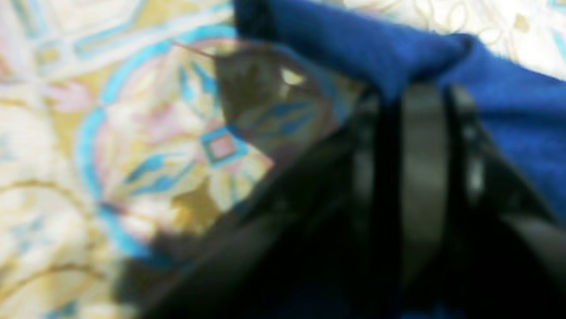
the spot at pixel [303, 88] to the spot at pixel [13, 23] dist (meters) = 0.095
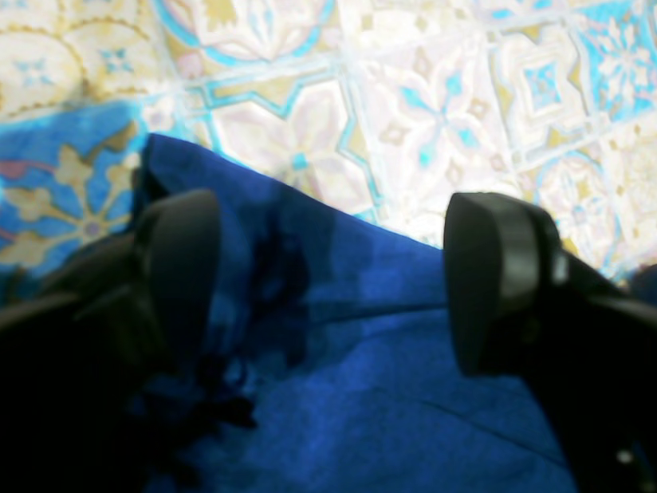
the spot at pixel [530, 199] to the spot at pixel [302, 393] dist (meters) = 0.181
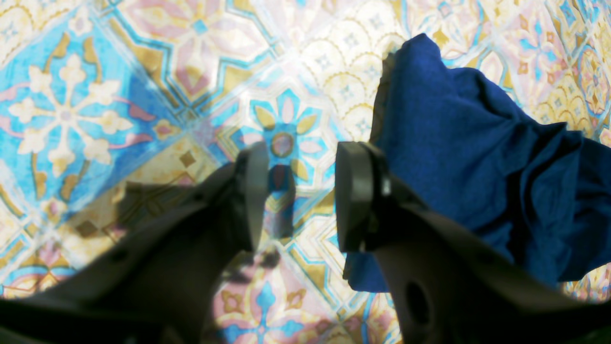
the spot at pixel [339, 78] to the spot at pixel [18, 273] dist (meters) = 0.227
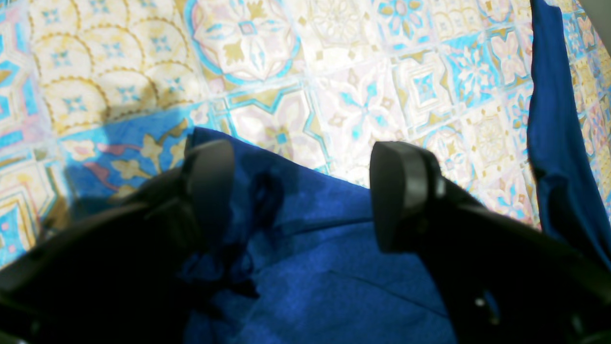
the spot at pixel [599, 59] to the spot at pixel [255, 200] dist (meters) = 0.757
